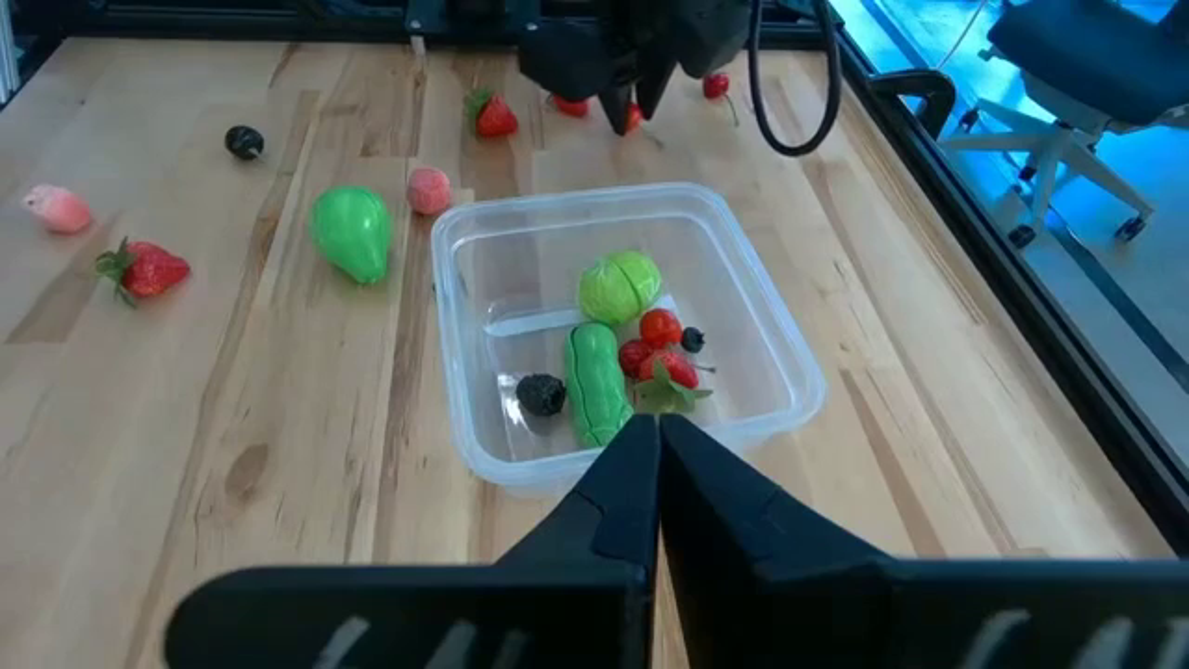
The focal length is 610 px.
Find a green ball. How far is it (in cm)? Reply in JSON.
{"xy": [621, 281], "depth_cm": 35.7}
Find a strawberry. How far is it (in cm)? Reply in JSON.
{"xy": [138, 266], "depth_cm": 34.5}
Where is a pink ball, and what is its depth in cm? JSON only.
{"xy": [428, 179], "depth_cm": 41.6}
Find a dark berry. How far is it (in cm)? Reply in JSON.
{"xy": [539, 389], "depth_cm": 32.4}
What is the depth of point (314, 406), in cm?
32.8
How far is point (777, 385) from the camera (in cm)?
31.5
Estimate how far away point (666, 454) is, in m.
0.089
